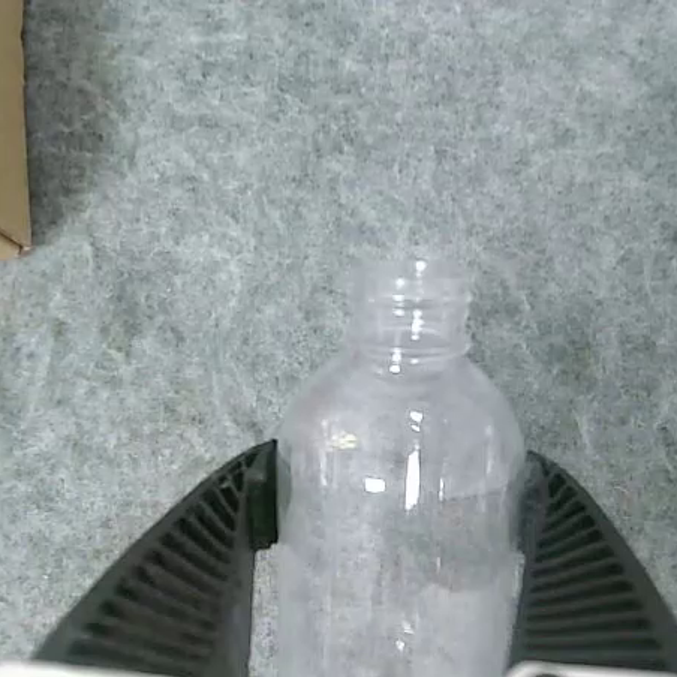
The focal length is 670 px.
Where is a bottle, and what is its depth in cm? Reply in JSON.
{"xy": [400, 441], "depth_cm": 11.7}
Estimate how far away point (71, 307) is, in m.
0.18
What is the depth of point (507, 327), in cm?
18.3
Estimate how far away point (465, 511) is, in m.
0.12
